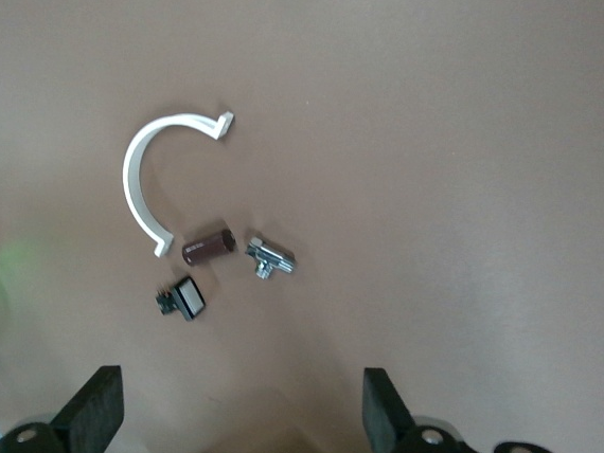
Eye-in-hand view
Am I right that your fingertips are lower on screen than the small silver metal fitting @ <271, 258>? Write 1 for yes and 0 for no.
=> 1.
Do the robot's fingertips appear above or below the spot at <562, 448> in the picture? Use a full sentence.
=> The robot's fingertips appear above the spot at <562, 448> in the picture.
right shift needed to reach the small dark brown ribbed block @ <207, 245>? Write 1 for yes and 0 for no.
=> 0
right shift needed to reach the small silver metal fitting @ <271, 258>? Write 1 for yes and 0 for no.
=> 1
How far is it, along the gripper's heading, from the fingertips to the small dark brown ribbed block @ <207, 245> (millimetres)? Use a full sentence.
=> Along the gripper's pointing direction, the small dark brown ribbed block @ <207, 245> lies ahead of the fingertips by 333 millimetres.
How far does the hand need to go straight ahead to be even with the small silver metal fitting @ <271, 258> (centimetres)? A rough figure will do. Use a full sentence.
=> Counting only the direction the gripper points, the small silver metal fitting @ <271, 258> is ahead of the jaw tips by 32 centimetres.
